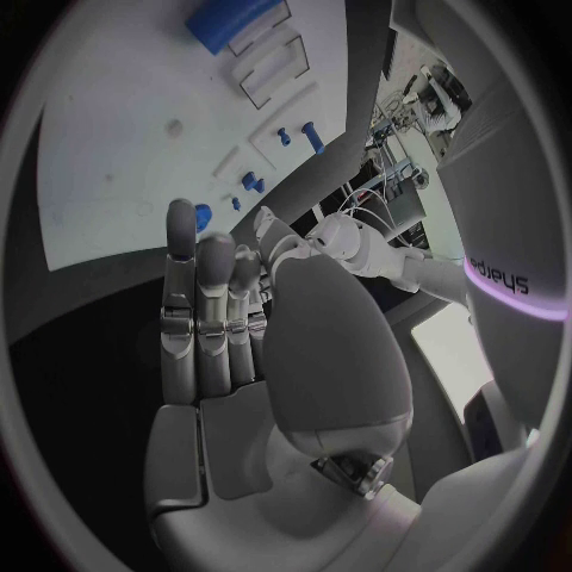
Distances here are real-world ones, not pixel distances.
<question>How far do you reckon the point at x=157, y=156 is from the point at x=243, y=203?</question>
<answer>Roughly 22 cm in a straight line.</answer>
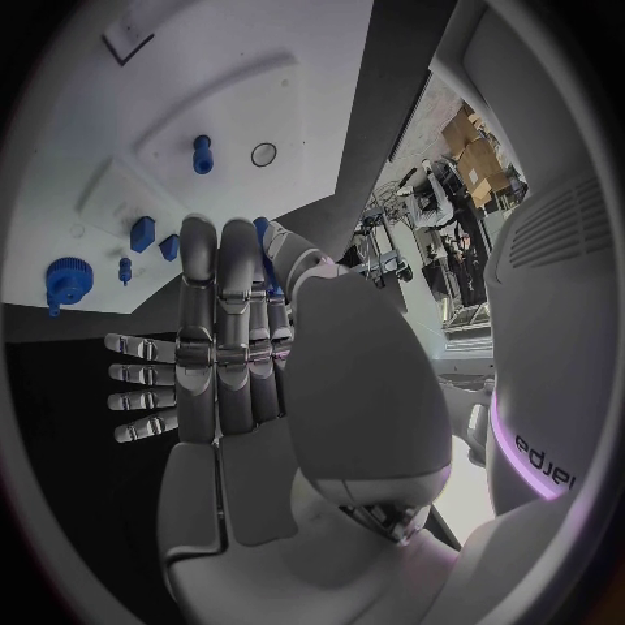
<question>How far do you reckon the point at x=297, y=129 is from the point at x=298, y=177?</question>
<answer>Roughly 5 cm in a straight line.</answer>
